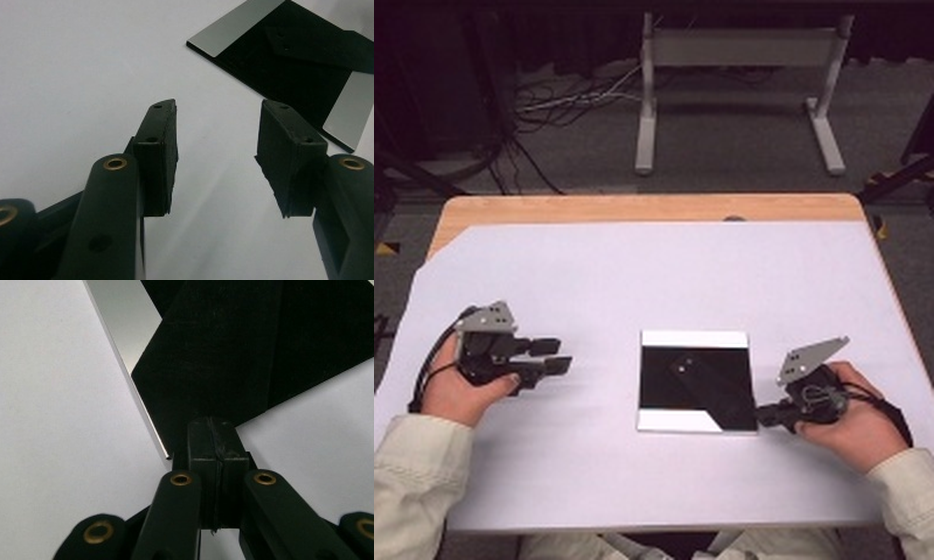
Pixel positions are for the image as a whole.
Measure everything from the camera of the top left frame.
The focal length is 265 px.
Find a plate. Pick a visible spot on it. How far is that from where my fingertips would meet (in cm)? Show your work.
Where the fingertips would meet: at (213, 122), depth ≈ 10.8 cm
Plate: at (236, 24), depth ≈ 26.5 cm
Ahead = object depth - fingertip depth = 26.5 - 10.8 = 15.7 cm
Right of the fingertips ≈ 3.0 cm
Down from the fingertips ≈ -10.5 cm
Straight-line distance = √(ahead² + right² + down²) = √(15.7² + 3.0² + (-10.5)²) = 19.1 cm
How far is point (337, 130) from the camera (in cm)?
21.0
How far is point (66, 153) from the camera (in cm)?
15.3
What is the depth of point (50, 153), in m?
0.151
